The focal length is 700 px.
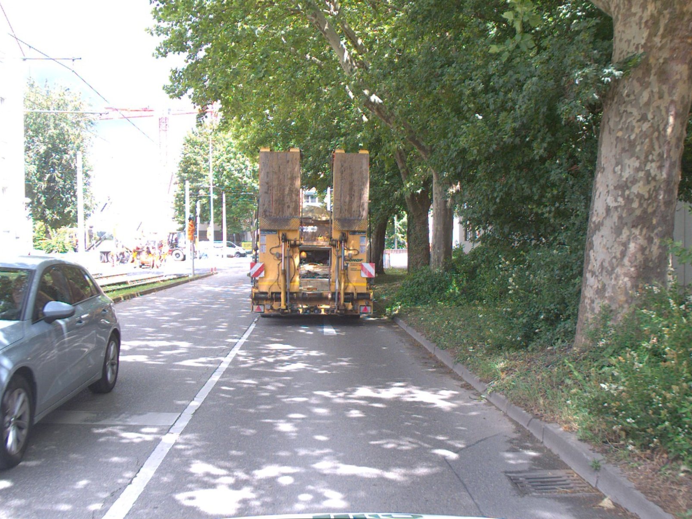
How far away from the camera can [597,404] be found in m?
4.80

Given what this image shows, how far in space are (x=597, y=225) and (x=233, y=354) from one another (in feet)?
18.1

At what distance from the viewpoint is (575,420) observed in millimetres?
5591

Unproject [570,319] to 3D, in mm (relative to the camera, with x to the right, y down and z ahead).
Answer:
(2601, 664, 8165)

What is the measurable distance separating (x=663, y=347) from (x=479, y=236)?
231 inches

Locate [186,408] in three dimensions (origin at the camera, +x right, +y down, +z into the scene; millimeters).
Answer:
(-1556, 1382, 6789)

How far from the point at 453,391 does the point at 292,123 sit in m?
27.3

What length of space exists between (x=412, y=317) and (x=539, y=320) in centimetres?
603

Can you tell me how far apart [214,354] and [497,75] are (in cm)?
547

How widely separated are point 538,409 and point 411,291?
11.0 metres

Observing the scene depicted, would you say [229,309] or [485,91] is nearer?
[485,91]

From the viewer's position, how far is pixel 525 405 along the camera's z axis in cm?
643

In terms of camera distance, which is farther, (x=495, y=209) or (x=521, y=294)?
(x=495, y=209)

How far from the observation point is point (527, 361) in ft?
24.8

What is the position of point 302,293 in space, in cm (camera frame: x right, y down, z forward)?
(-88, 66, 1415)

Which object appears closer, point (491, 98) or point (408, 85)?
point (491, 98)

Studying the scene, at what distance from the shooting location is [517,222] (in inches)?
396

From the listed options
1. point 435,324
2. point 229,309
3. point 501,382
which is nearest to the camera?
point 501,382

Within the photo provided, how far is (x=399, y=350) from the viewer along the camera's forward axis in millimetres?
10926

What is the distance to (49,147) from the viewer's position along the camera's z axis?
73101 millimetres

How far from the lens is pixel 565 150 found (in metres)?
8.46

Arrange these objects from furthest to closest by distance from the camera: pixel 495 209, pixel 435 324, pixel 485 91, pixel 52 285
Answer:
1. pixel 435 324
2. pixel 495 209
3. pixel 485 91
4. pixel 52 285

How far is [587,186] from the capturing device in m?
7.88
